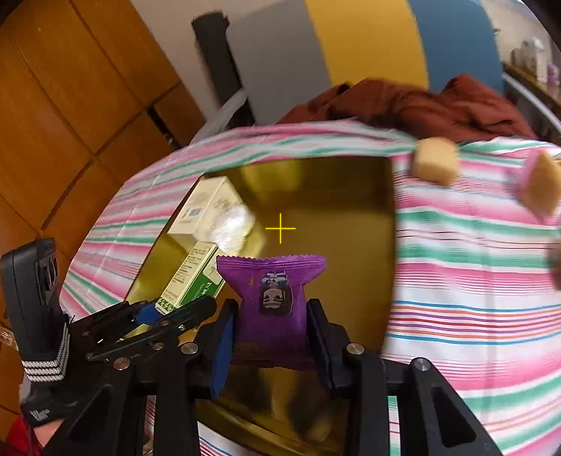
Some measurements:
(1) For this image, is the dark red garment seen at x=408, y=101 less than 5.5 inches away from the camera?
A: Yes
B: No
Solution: B
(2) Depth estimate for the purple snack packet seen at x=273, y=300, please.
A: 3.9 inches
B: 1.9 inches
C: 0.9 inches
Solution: A
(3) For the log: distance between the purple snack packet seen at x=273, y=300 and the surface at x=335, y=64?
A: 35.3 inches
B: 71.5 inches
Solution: A
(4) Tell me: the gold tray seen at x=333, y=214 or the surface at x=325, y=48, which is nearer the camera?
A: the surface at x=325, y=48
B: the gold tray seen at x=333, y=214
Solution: B
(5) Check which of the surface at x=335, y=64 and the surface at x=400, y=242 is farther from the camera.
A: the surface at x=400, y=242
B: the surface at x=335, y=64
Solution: B
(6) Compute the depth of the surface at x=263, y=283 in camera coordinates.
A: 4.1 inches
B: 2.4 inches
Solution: A
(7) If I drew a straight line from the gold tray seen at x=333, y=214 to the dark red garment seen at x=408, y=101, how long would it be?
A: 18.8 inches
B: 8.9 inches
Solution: B
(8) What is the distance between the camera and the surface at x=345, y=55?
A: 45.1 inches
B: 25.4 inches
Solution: B
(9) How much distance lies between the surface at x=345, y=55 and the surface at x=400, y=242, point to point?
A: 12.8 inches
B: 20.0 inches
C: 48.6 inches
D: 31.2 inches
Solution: D
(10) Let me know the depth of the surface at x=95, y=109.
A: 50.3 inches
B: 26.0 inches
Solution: B
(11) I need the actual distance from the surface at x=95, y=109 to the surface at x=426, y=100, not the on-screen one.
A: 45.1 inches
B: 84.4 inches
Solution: A
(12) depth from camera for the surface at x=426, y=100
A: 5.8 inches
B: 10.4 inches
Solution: B
